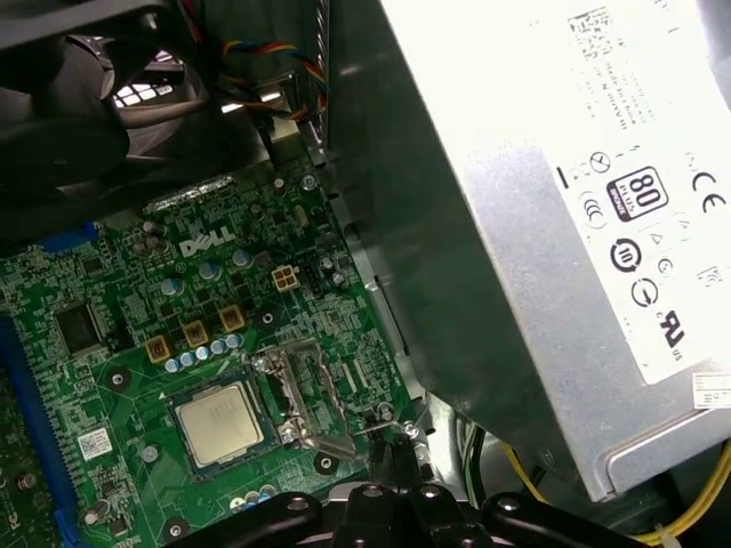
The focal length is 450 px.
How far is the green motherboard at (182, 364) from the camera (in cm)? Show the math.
True size ≈ 15.9 cm
Opposite edges: (45, 410), (369, 303)
Size in pixels = √((369 − 45)² + (410 − 303)²) = 341 px
Distance = focal length × true size / size in pixels = 450 × 15.9 / 341 = 21.0 cm
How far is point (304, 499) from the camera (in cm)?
10.2
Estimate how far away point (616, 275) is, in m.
0.09
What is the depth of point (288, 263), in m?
0.22
